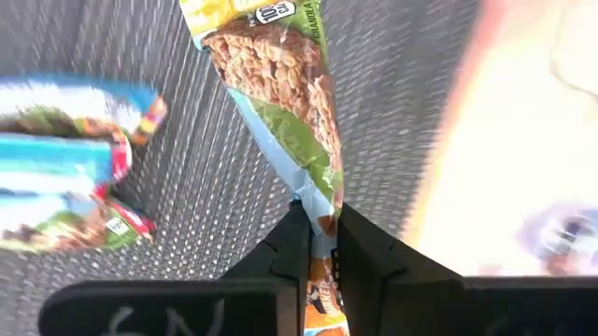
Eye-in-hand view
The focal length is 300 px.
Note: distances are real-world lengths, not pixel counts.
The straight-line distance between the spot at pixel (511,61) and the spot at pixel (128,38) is 9.5 inches.
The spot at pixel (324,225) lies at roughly 3.4 inches from the camera.
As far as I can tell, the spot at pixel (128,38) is 6.8 inches from the camera.
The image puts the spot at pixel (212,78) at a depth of 7.1 inches.
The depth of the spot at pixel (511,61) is 7.8 inches.
